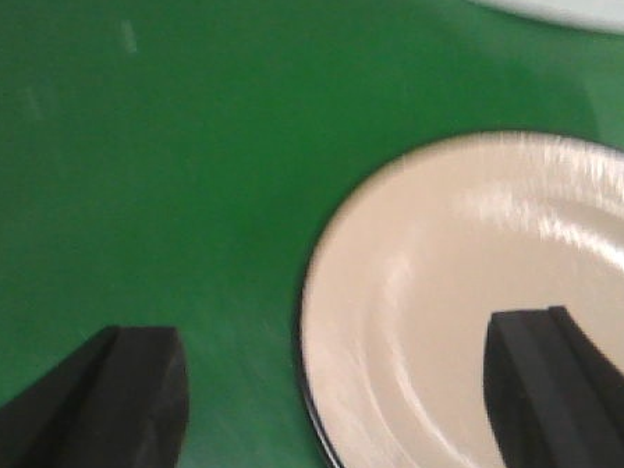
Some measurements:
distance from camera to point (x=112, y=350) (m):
0.107
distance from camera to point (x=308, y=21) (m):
0.489
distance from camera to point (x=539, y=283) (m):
0.343
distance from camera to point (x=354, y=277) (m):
0.328
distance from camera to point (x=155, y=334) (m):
0.111
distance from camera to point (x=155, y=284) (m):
0.364
